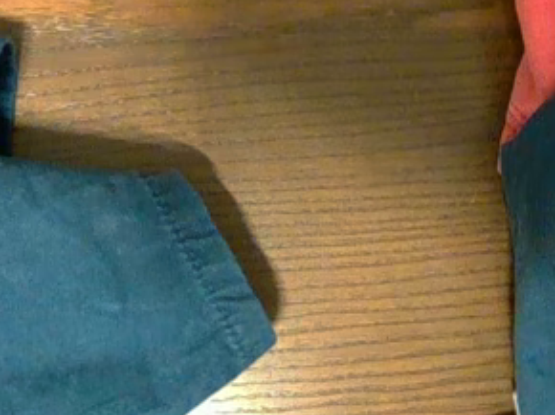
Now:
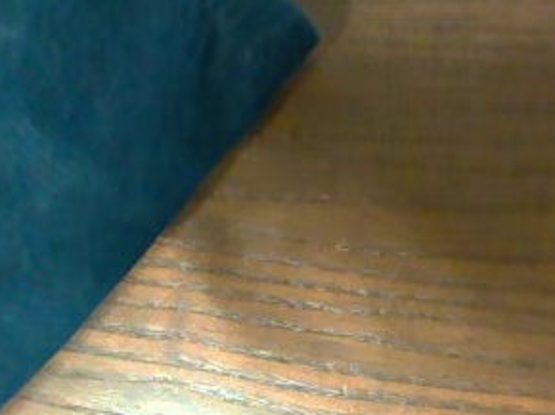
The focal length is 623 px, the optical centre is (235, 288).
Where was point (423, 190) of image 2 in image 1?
out of view
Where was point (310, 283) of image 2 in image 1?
out of view
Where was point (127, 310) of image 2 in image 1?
out of view
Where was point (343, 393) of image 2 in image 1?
out of view
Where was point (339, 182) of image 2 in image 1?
out of view
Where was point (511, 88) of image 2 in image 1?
out of view
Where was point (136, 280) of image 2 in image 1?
out of view
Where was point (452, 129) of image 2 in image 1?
out of view
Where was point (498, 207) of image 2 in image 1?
out of view
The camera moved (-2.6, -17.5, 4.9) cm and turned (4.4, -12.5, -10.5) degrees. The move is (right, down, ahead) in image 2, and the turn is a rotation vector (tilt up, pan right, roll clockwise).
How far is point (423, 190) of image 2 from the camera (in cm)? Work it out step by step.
Match in image 1: out of view, so can't triangulate
Depth ≈ 14.9 cm
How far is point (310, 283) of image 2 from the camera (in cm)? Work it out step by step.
Match in image 1: out of view, so can't triangulate
Depth ≈ 15.5 cm
